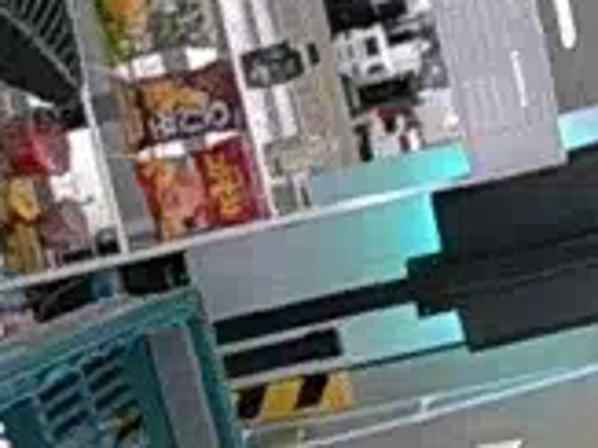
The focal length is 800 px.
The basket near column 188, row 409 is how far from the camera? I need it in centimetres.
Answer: Around 53.5 centimetres.
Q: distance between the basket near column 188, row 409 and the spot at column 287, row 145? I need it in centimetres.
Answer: Around 108.3 centimetres.
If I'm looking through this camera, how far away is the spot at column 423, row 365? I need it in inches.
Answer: Around 87.7 inches.
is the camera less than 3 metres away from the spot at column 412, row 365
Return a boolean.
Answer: True
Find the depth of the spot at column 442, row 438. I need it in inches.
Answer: Around 87.5 inches.
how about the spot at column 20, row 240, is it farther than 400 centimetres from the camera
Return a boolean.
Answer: False
